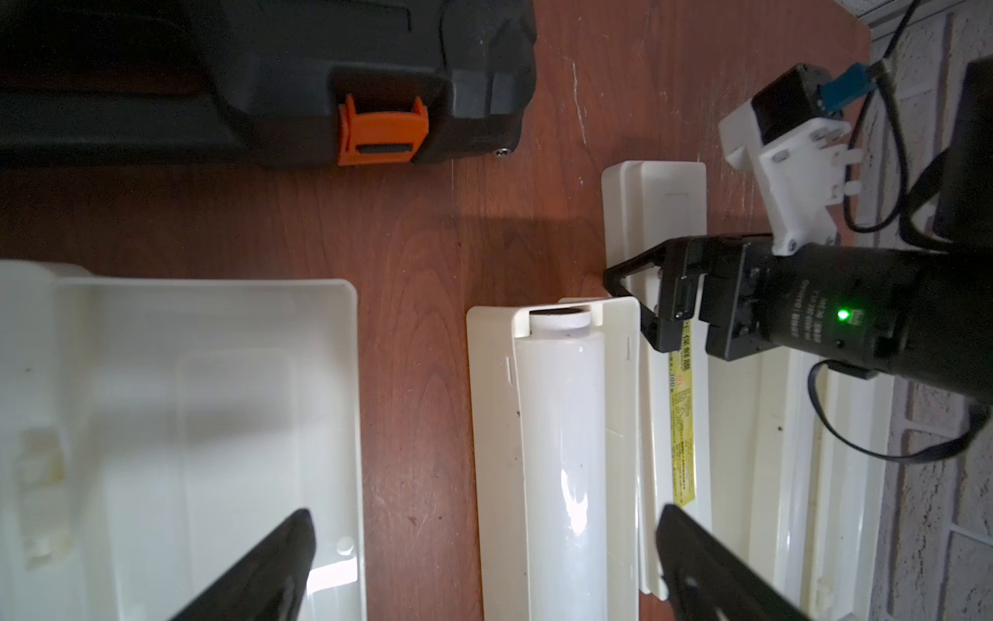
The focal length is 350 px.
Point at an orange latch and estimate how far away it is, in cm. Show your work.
Position in the image: (382, 134)
Endpoints: (340, 130), (428, 132)
Span in pixels = √((428 − 340)² + (132 − 130)²) = 88 px
Real span ≈ 3.5 cm
Depth = focal length × real span ÷ span in pixels = 350 × 3.5 ÷ 88 = 13.9 cm
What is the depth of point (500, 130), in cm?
16.1
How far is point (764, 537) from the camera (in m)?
0.289
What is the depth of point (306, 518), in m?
0.090
